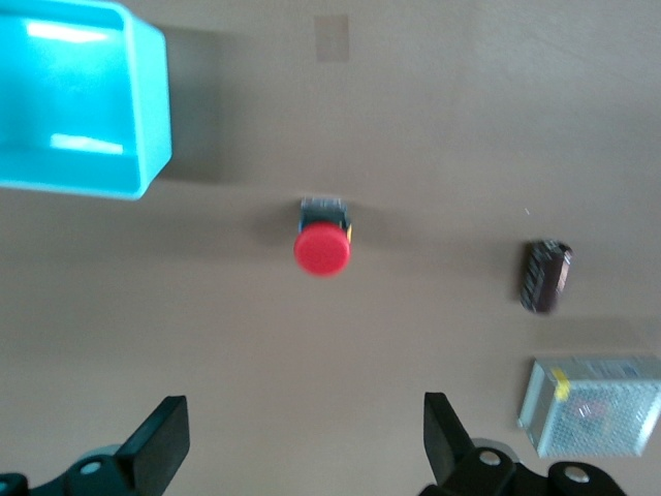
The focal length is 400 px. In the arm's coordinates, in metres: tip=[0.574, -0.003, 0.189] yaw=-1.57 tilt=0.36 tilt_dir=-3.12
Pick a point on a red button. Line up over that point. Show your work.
Red button: at (322, 248)
Going straight down, the gripper lands at: (316, 260)
Gap right in the picture ≈ 0.004 m
Gap up in the picture ≈ 0.009 m
Picture right, in the arm's axes = (cos(yaw), sin(yaw)) = (cos(-1.57), sin(-1.57)) = (0.001, -1.000)
Picture up, in the arm's axes = (-sin(yaw), cos(yaw)) = (1.000, 0.001)
Move = gap right × picture right + gap up × picture up = 0.004 × (0.001, -1.000) + 0.009 × (1.000, 0.001) = (0.009, -0.004) m
New position = tip + move = (0.574, -0.003) + (0.009, -0.004) = (0.583, -0.007) m
Distance to move = √(0.009² + (-0.004)²) = 0.010 m
Lined up to begin with (within 0.02 m)? 0.010 < 0.02, so yes
